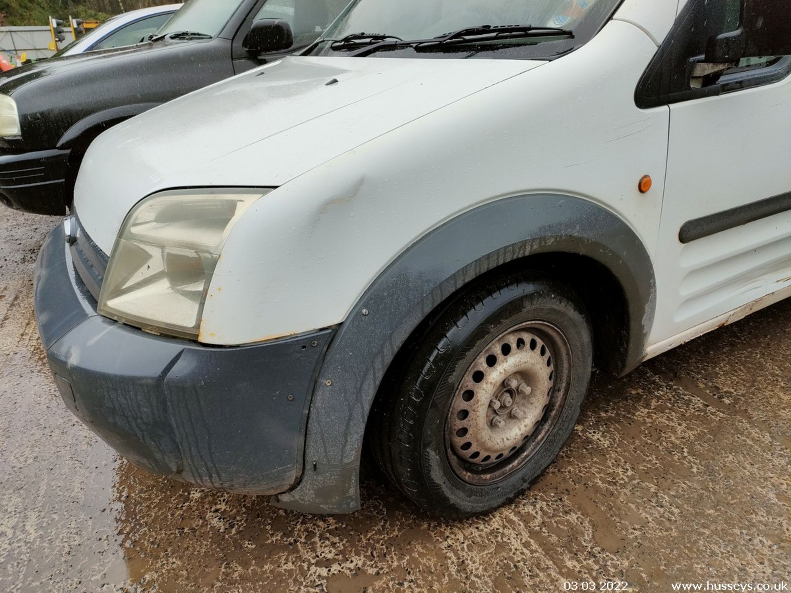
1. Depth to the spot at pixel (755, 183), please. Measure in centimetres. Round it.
about 205 centimetres
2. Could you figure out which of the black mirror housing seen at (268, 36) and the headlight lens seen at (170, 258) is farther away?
the black mirror housing
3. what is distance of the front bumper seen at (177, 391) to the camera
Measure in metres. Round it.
about 1.51 metres
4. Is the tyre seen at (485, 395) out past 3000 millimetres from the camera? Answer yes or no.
no
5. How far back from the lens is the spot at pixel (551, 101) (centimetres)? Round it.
about 165 centimetres
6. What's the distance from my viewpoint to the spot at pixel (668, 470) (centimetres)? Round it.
about 211 centimetres
